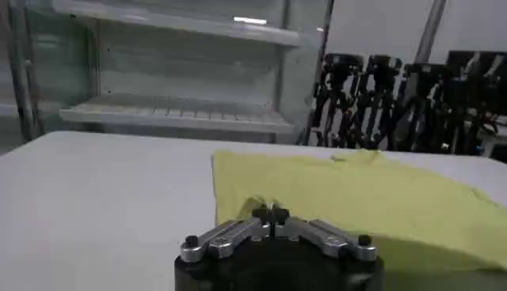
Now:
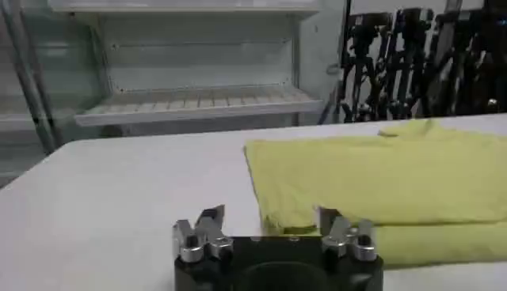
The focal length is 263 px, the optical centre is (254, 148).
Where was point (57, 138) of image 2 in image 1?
[38, 129]
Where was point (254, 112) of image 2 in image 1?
[232, 128]
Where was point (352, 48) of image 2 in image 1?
[328, 82]
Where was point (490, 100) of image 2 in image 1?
[443, 144]
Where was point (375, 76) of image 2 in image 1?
[346, 109]
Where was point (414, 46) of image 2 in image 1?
[384, 88]
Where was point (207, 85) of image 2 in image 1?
[192, 97]
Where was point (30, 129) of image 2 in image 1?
[13, 116]
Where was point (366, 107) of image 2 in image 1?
[336, 136]
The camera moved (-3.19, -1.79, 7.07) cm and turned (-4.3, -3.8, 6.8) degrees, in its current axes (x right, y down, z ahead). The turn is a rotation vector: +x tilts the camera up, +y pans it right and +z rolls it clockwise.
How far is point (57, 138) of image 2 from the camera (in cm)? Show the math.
Match in image 1: (38, 129)
Lens distortion: small
Without the rotation = (38, 129) rotated by (4.3, 3.8, -6.8) degrees = (63, 134)
Parallax in x = 63 − 57 = 6 px, too small to triangulate
Depth by eye ≈ 82.4 cm
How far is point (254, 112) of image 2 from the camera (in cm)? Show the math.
Match in image 1: (232, 128)
Lens distortion: small
Without the rotation = (232, 128) rotated by (4.3, 3.8, -6.8) degrees = (246, 110)
Parallax in x = 246 − 254 = -8 px, too small to triangulate
Depth by eye ≈ 100.4 cm
